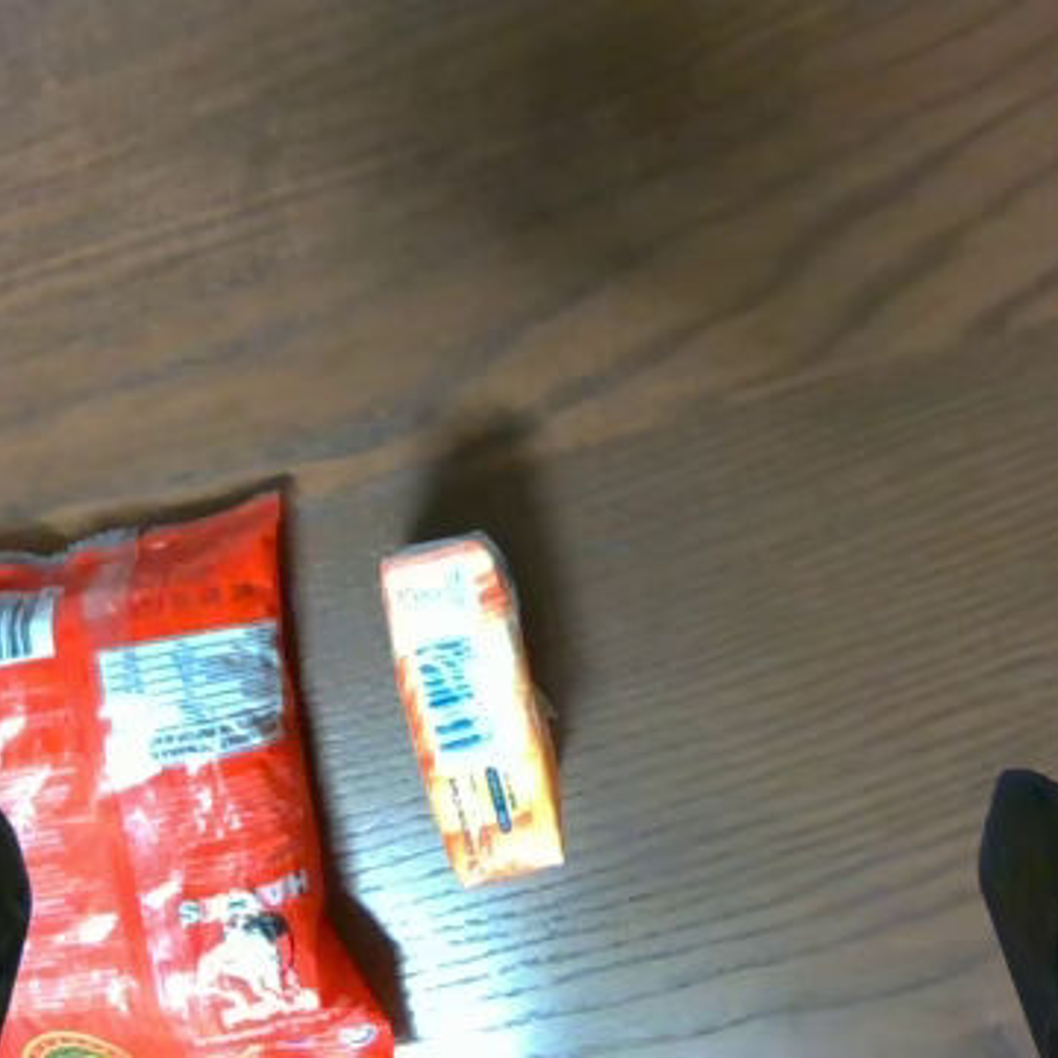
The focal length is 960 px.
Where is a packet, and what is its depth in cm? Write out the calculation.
Position in the image: (465, 686)
Edges: (432, 545), (514, 873)
Span in the image = sqrt((514 - 432)**2 + (873 - 545)**2) = 338 px
Physical span ~ 7.5 cm
Distance = focal length * physical span / span in the image = 960 * 7.5 / 338 = 21.3 cm
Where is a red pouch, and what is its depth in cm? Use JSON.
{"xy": [86, 662], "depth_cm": 23.2}
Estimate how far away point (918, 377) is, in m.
0.256
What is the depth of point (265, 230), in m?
0.261
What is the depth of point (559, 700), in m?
0.259
